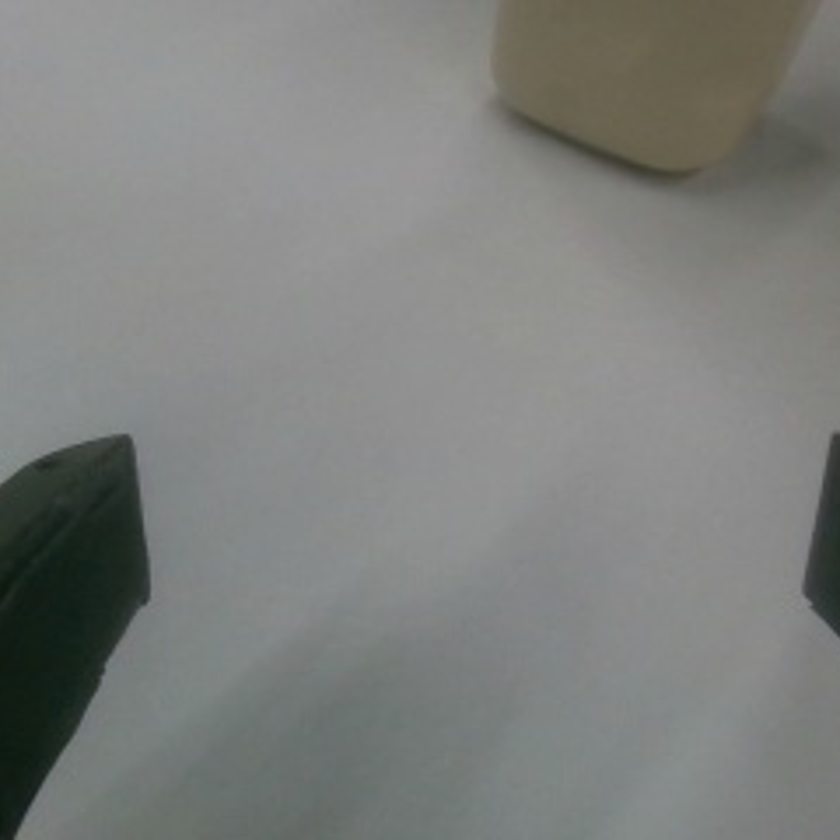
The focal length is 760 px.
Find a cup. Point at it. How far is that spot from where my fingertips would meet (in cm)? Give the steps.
Where the fingertips would meet: pixel (467, 470), depth ≈ 11.4 cm
Cup: pixel (649, 78), depth ≈ 20.6 cm
Forward = object depth − fingertip depth = 20.6 − 11.4 = 9.2 cm
Right of the fingertips ≈ 5.7 cm
Down from the fingertips ≈ -10.0 cm
Straight-line distance = √(forward² + right² + down²) = √(9.2² + 5.7² + (-10.0)²) = 14.7 cm
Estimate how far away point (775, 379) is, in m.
0.185
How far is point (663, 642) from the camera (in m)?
0.144
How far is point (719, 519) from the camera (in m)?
0.160
